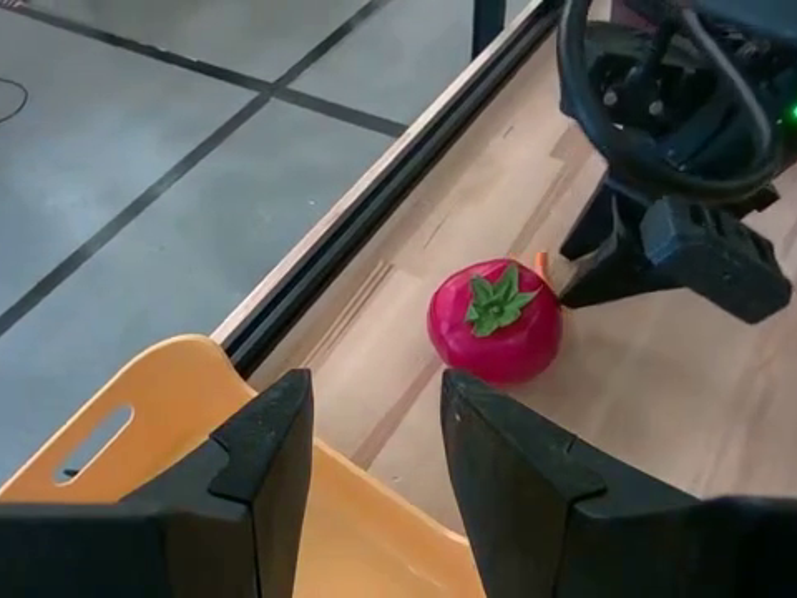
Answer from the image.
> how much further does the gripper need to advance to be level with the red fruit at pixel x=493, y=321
14.7 cm
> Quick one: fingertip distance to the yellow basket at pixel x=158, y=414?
20.1 cm
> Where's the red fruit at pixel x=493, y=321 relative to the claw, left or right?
right
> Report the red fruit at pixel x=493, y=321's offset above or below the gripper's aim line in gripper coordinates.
4.2 cm down
